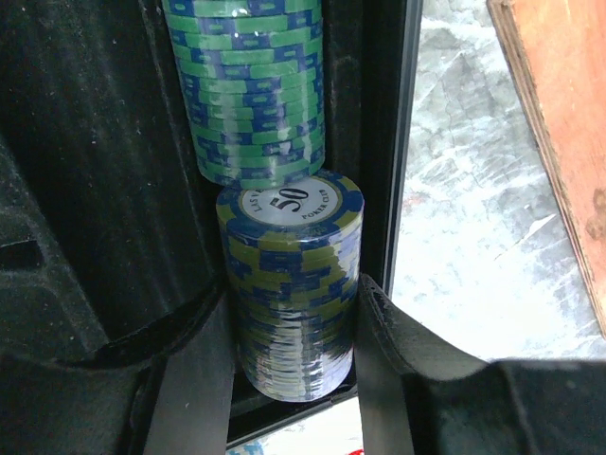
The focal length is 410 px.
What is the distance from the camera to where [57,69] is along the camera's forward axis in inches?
4.33

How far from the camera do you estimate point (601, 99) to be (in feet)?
0.658

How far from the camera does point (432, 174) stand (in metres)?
0.203

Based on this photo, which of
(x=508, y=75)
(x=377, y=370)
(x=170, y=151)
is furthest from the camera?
(x=508, y=75)

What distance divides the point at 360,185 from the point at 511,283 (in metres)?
0.211

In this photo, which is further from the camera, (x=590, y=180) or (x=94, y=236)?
(x=590, y=180)

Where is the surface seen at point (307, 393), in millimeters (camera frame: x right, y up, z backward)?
(1, -53, -130)

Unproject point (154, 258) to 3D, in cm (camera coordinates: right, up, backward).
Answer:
(-5.4, -1.1, -15.1)

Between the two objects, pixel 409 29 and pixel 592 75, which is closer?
pixel 409 29

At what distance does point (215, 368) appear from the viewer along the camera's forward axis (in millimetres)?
92

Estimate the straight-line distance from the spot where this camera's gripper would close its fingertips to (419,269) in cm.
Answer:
11.6

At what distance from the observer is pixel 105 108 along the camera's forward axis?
0.119 m

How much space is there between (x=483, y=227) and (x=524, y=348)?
191 mm

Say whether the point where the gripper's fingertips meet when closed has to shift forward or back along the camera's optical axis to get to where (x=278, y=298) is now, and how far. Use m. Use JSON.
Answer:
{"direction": "back", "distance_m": 0.043}

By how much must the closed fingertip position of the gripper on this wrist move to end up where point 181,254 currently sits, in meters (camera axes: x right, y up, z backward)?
(-0.043, 0.009, 0.000)

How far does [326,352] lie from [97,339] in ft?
0.282

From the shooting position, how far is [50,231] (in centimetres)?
12.2

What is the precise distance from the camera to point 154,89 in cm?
11.4

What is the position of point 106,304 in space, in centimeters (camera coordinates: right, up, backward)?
(-7.0, -2.8, -14.8)

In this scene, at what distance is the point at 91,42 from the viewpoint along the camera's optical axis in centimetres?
10.8

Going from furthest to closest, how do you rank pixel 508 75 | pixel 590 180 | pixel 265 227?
pixel 590 180, pixel 508 75, pixel 265 227

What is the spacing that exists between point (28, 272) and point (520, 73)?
0.208m

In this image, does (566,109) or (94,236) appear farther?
(566,109)

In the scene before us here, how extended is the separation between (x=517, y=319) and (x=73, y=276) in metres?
0.325

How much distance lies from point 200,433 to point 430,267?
19.3 cm

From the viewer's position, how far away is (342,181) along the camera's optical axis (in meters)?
0.116

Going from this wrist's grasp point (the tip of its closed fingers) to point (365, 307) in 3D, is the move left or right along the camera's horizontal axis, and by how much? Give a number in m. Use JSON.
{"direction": "right", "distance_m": 0.017}
